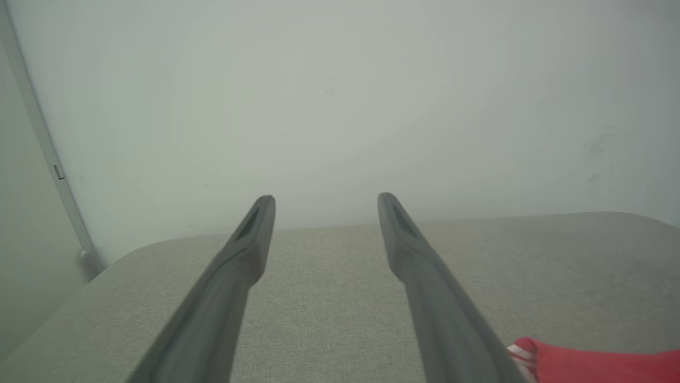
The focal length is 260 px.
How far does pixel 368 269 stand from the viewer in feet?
1.22

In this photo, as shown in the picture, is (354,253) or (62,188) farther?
(62,188)

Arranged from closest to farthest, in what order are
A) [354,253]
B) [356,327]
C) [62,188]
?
[356,327] < [354,253] < [62,188]

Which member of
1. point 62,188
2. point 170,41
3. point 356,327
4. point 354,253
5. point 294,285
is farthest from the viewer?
point 62,188

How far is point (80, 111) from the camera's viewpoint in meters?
0.56

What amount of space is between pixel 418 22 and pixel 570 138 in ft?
1.66

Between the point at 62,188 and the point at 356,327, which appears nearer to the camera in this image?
the point at 356,327

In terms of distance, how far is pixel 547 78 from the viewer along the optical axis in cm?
61.5

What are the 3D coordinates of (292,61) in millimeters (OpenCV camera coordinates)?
(-104, -261, 565)

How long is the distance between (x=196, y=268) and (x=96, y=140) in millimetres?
462

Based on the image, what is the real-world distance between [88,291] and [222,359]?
1.563 feet

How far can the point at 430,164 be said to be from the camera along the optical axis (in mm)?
663

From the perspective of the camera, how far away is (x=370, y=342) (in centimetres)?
26.4

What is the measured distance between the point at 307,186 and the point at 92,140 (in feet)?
1.68

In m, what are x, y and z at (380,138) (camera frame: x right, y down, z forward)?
(0.096, -0.107, 0.632)

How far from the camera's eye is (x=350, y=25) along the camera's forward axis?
55.1 cm

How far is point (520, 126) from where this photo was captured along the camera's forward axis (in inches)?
25.55

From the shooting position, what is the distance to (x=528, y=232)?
0.47 metres

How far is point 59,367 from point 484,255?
539 mm

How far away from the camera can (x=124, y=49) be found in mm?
532

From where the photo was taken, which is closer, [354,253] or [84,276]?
[354,253]

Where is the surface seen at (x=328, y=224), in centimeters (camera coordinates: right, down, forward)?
(-3.2, 11.2, 69.3)

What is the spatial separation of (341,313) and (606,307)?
313mm
